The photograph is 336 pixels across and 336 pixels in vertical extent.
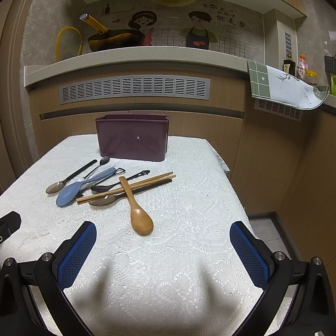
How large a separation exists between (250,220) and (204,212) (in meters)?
0.832

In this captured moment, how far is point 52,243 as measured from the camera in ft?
0.543

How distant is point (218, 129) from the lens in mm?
583

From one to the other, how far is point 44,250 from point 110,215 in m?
0.125

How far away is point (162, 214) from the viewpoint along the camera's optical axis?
0.802ft

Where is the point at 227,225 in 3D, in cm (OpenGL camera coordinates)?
(9.4, -8.9, -22.5)

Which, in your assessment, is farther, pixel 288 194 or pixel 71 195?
pixel 288 194

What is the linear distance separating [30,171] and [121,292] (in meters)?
0.407

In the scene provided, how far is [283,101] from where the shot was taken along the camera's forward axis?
447 millimetres

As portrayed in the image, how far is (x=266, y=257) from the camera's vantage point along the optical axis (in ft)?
0.203

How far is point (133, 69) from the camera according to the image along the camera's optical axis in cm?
47.8

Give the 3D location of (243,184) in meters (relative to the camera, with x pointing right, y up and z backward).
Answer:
(0.368, -0.074, -0.707)

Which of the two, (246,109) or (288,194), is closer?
(246,109)

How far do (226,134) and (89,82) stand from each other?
22.48 inches

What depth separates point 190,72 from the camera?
1.592ft

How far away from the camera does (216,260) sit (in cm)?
17.2

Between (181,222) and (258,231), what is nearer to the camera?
(181,222)

